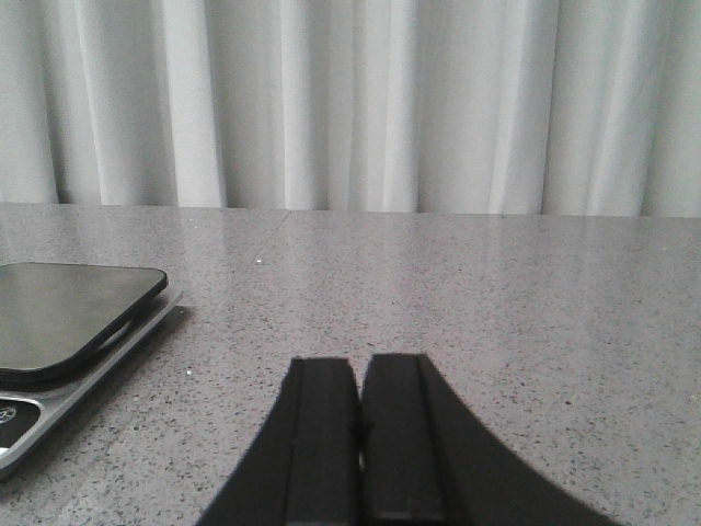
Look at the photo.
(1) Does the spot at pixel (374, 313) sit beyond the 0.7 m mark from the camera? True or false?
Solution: false
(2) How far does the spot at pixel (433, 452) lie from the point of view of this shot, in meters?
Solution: Its depth is about 0.079 m.
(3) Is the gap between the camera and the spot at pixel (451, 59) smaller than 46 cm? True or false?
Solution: false
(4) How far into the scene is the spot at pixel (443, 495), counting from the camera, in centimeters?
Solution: Depth: 7.0 cm.
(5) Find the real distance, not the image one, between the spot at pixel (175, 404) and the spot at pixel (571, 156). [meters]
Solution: I'd say 0.584 m.
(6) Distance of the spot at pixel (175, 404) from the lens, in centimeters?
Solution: Looks like 30.4 cm.
